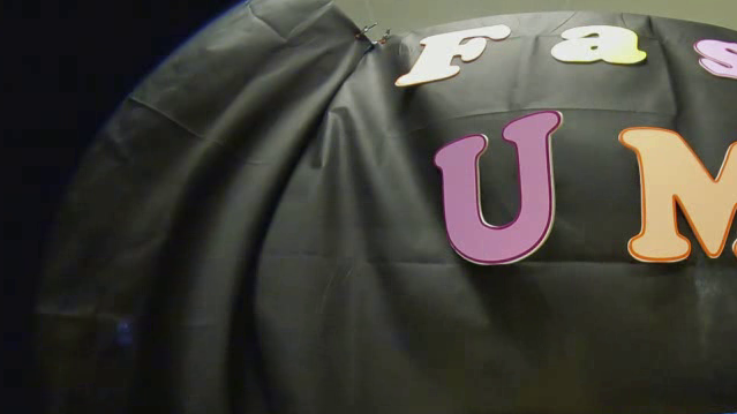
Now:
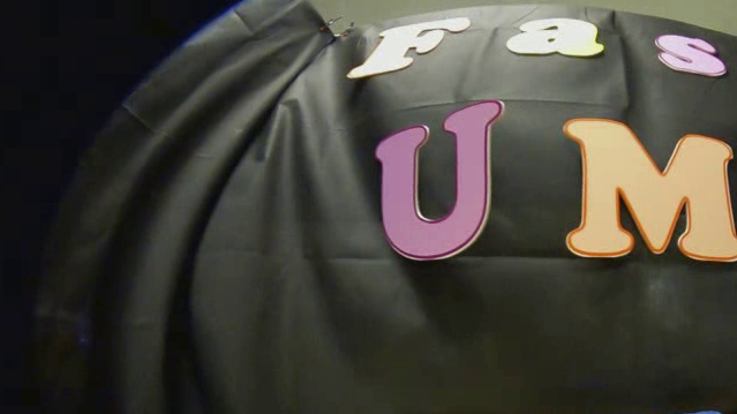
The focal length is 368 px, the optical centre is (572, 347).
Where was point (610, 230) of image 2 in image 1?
[669, 235]
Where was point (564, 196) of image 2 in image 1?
[624, 203]
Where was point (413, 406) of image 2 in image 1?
[480, 404]
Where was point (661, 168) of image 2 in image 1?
[713, 175]
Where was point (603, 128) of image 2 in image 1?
[656, 136]
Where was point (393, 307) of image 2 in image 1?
[458, 309]
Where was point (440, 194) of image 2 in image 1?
[503, 201]
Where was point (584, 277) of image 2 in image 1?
[644, 281]
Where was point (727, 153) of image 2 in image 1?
out of view
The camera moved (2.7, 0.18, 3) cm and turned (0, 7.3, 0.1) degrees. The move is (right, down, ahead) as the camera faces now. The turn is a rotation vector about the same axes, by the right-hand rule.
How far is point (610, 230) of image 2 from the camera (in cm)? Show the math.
In image 1: (669, 235)
Lens distortion: too large to triangulate
Depth by eye: about 63.1 cm
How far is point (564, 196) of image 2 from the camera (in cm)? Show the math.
In image 1: (624, 203)
Lens distortion: too large to triangulate
Depth by eye: about 61.9 cm
